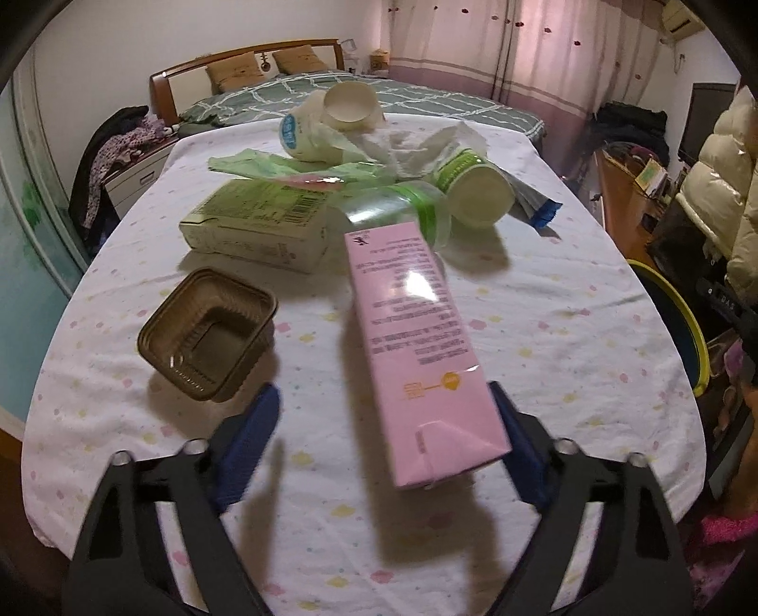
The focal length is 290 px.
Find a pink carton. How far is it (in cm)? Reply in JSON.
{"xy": [440, 418], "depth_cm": 8.3}
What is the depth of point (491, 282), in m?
0.197
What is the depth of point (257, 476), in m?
0.114
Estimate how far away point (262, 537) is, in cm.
9.5
